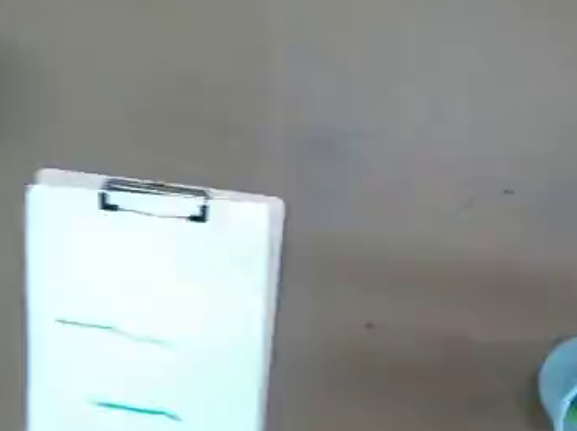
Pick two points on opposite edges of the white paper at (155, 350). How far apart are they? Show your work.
True size ≈ 22.7 cm
Endpoints: (26, 338), (271, 362)
Size in pixels = √((271 − 26)² + (362 − 338)²) = 246 px
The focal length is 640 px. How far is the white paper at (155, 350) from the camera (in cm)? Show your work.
Distance = focal length × true size / size in pixels = 640 × 22.7 / 246 = 59.1 cm
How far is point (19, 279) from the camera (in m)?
0.57
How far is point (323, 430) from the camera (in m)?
0.57
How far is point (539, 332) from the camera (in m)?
0.54
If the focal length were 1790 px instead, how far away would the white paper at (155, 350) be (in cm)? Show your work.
Distance = focal length × true size / size in pixels = 1790 × 22.7 / 246 = 165.2 cm
